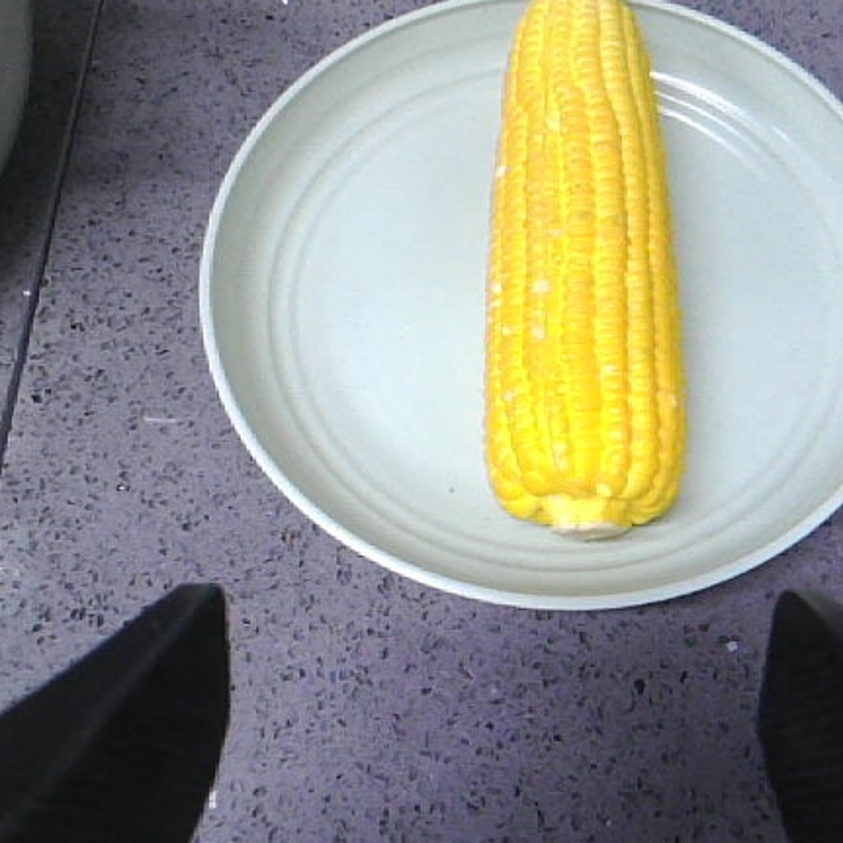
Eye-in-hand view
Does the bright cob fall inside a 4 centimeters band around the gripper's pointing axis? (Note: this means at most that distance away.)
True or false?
true
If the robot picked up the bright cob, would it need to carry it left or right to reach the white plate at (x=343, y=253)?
left
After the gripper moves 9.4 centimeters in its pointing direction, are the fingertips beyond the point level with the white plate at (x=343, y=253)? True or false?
false
